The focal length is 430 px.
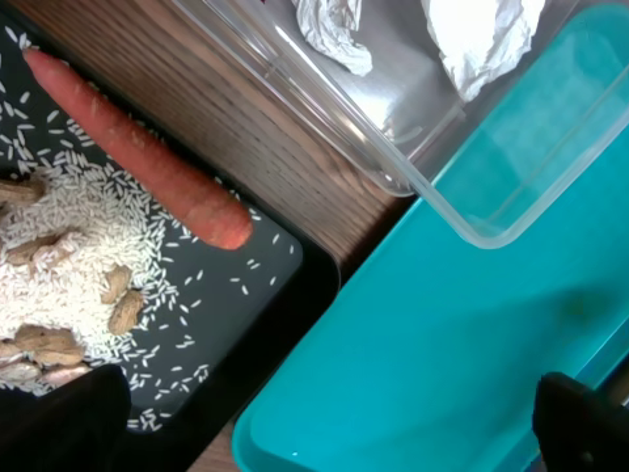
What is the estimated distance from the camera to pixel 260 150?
24.4 cm

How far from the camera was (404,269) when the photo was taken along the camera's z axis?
0.980 ft

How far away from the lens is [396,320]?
0.313 metres

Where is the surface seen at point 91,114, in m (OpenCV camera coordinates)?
(-0.102, -0.056, 0.199)

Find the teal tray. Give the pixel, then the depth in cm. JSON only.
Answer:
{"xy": [502, 329], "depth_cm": 35.0}

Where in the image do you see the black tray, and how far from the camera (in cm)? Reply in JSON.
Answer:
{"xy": [294, 264], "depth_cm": 27.2}

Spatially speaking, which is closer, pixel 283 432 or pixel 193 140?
pixel 193 140

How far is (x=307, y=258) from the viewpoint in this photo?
0.273 meters

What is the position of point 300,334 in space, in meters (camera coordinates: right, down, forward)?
(-0.009, 0.063, 0.272)

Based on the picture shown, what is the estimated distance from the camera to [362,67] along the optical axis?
228 mm

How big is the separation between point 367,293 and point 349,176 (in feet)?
0.276

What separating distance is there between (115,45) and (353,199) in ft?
0.500

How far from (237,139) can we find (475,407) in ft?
1.012

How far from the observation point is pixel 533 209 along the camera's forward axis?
18.3cm

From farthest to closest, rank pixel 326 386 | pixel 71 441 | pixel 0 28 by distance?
pixel 326 386
pixel 0 28
pixel 71 441

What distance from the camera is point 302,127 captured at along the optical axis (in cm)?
24.7

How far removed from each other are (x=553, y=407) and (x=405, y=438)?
30.8 centimetres

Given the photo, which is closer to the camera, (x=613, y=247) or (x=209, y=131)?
(x=209, y=131)

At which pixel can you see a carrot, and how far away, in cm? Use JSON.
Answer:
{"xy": [136, 151], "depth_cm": 20.7}

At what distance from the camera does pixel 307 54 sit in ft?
0.740
